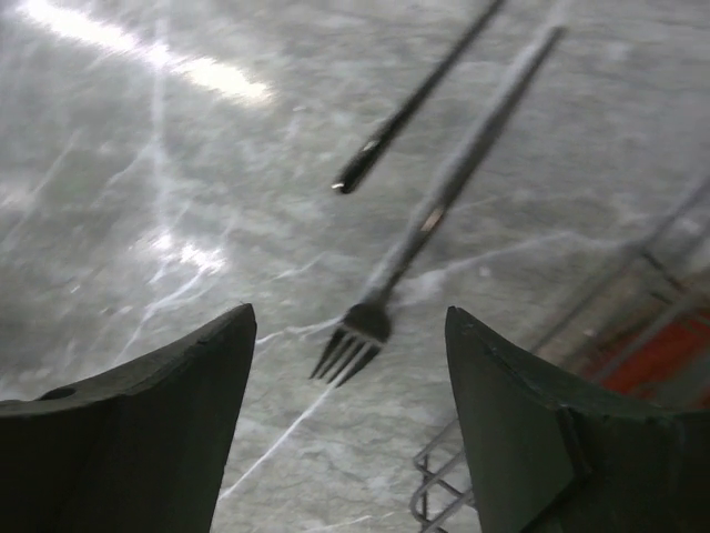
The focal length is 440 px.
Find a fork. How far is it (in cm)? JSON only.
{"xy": [361, 335], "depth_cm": 23.5}
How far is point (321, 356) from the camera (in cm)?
25.1
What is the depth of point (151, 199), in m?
0.22
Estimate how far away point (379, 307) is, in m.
0.24
